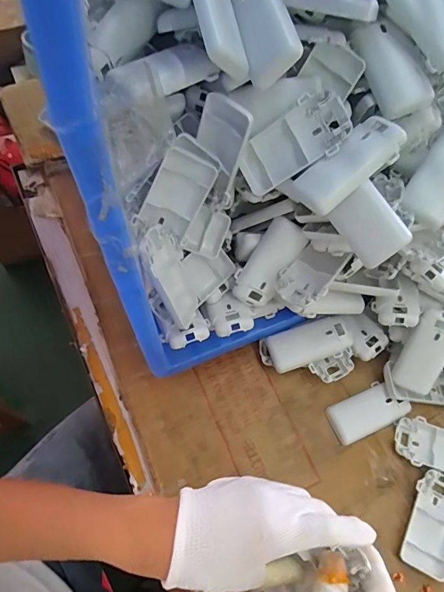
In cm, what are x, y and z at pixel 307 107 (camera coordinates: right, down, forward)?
(7.0, -15.3, 34.1)

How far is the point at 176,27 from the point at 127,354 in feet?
1.043

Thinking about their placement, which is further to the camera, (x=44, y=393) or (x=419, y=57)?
(x=44, y=393)

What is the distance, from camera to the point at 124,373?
46.6 centimetres

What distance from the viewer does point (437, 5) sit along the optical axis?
0.317m

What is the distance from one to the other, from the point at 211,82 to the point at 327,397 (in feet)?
1.105

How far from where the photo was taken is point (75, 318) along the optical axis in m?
0.506

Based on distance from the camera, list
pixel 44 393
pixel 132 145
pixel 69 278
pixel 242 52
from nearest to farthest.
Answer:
pixel 132 145 < pixel 242 52 < pixel 69 278 < pixel 44 393

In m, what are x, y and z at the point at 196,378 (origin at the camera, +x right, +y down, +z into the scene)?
(-0.029, 0.095, 0.471)

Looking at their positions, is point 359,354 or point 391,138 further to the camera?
point 359,354

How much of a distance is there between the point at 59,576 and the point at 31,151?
1.781 feet

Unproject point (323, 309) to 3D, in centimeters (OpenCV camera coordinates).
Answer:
(10.7, 1.4, 42.6)

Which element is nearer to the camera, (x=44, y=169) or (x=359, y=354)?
(x=359, y=354)

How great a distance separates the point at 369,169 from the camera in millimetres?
325

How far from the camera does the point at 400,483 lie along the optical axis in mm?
413

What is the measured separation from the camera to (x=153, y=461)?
429 millimetres

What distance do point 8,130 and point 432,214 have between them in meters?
1.130

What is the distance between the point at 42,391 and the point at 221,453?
1.003 meters

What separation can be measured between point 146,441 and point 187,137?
11.93 inches

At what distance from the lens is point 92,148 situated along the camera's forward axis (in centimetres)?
20.4

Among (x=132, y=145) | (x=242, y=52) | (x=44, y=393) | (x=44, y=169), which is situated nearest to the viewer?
(x=132, y=145)

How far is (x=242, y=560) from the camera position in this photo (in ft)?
0.885

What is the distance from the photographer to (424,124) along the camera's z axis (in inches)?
13.79
